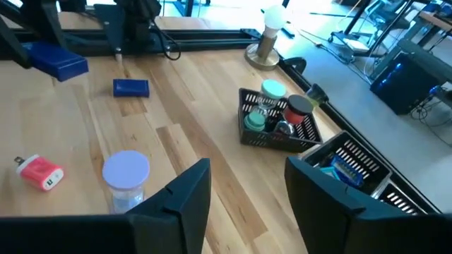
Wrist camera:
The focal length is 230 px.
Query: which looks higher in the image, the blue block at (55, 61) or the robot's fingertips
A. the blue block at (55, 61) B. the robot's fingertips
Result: A
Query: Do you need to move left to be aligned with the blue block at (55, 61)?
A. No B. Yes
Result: B
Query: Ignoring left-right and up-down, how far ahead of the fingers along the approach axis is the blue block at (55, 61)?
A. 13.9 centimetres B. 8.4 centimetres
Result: A
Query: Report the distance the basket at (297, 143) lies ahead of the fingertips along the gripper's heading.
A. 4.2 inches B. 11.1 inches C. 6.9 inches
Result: B
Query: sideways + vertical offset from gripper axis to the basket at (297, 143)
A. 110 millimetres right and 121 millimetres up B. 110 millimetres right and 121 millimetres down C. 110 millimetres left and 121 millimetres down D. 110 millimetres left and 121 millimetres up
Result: B
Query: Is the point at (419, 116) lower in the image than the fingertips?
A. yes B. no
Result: B
